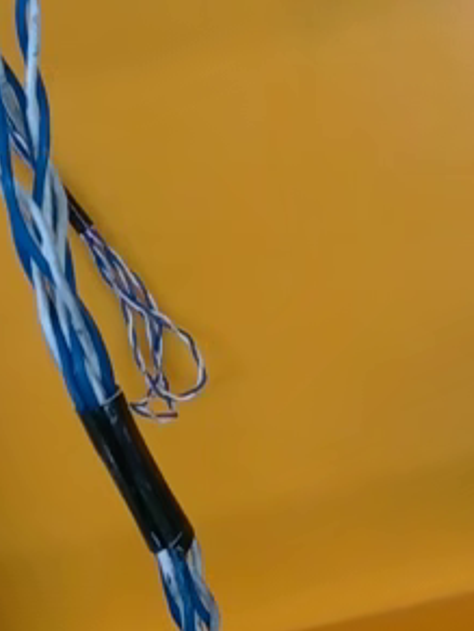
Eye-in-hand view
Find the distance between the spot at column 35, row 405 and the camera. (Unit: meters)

0.270

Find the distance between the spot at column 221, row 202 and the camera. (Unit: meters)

0.262

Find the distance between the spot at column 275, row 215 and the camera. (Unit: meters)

0.264

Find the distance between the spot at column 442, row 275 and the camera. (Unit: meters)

0.274

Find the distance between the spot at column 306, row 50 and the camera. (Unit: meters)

0.254

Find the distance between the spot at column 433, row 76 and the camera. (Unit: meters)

0.260

